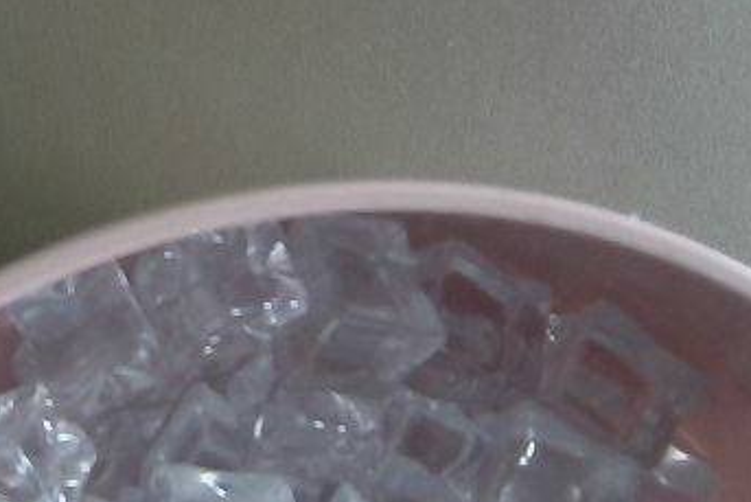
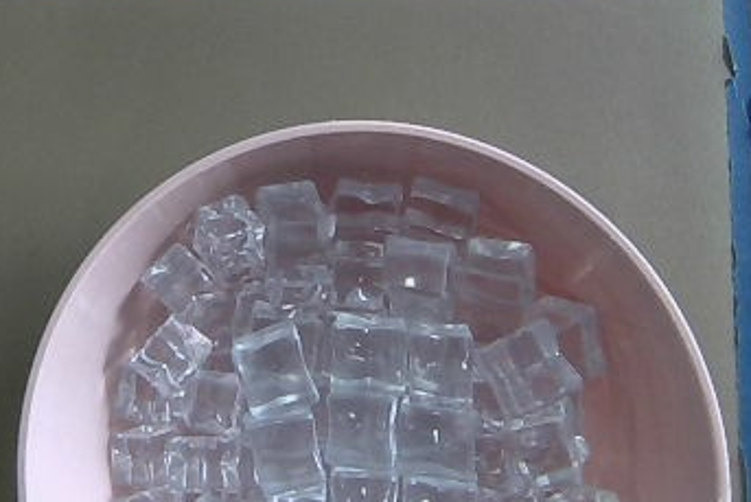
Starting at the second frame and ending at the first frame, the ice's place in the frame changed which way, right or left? Right.
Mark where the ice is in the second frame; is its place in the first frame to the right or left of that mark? Right.
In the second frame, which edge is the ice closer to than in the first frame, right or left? Left.
